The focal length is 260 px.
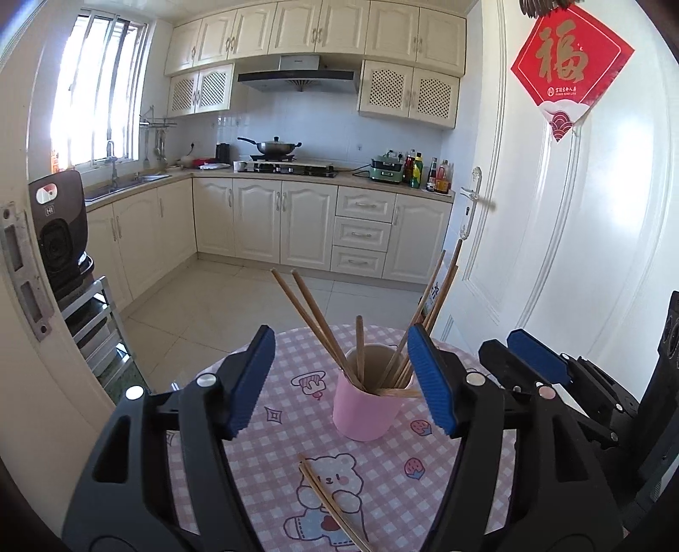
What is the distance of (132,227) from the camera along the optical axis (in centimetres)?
123.4

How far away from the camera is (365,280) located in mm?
2021

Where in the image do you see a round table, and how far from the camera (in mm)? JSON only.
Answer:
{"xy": [440, 447], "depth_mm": 260}

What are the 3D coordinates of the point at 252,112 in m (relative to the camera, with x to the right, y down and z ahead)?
(-0.820, -1.372, 2.039)

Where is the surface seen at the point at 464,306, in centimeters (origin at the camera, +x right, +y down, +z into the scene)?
(40.8, 14.9, 79.8)

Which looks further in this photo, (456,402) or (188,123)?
(188,123)

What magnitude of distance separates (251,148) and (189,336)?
1.726m

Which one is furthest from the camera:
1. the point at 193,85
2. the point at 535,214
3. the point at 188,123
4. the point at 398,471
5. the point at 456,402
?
the point at 188,123

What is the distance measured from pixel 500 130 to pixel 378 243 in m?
1.324

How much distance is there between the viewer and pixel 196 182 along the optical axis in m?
1.808

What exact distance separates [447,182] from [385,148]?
2.112ft

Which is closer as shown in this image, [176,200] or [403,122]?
[176,200]

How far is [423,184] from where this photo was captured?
1886mm

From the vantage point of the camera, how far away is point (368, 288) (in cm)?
197.0

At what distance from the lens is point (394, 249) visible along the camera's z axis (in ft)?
6.188

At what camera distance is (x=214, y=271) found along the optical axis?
1948 mm

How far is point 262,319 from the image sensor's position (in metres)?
1.527

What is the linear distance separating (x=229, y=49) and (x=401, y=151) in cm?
174.3
